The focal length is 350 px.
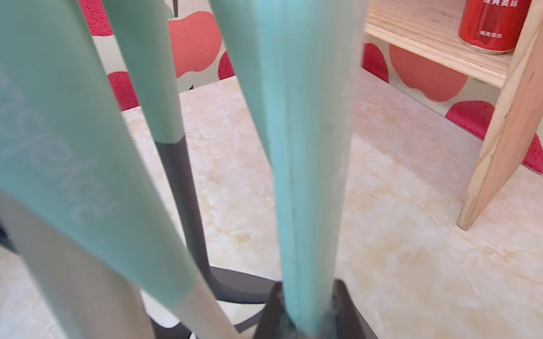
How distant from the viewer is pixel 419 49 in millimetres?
388

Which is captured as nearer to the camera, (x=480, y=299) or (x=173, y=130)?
(x=173, y=130)

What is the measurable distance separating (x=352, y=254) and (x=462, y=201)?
0.620 ft

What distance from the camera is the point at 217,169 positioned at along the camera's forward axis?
1.867 ft

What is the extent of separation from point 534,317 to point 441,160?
0.773 feet

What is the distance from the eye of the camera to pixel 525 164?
0.563 meters

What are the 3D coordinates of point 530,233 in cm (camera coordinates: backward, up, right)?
(-45.5, -7.8, 34.4)

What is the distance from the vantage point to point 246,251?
18.39 inches

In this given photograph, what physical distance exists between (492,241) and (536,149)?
20.5 cm

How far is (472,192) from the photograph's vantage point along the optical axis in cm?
42.5

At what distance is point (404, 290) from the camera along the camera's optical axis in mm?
419

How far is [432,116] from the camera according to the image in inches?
25.17

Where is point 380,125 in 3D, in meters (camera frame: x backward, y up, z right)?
(-0.628, 0.079, 0.204)

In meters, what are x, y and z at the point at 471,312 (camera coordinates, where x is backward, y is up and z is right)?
(-0.396, -0.142, 0.221)

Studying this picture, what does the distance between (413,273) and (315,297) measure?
402 millimetres

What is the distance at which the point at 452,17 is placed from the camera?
44.0 cm

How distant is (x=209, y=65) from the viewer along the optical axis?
796mm

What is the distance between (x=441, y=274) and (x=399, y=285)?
0.055m

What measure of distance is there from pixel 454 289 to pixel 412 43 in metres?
0.272
